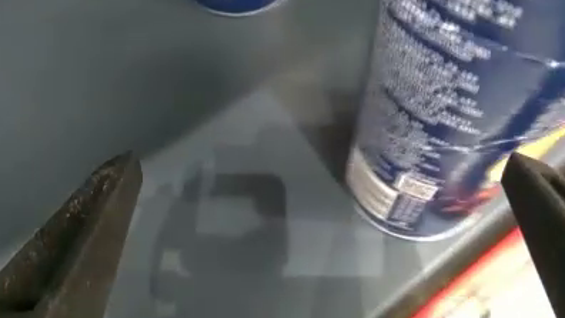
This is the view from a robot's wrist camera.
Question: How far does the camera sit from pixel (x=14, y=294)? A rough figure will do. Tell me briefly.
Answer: 8 centimeters.

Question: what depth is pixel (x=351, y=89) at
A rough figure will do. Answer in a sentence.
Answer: That's 24 centimeters.

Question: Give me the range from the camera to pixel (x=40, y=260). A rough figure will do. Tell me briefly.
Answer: About 8 centimeters.

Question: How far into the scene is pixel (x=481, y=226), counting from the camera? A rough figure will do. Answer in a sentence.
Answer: Pixel (x=481, y=226) sits about 21 centimeters away.

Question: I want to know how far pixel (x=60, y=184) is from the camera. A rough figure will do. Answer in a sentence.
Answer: That's 22 centimeters.

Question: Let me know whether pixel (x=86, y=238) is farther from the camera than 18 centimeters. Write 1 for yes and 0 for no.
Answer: 0

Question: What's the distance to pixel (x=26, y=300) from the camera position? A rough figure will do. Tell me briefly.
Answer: Roughly 8 centimeters.

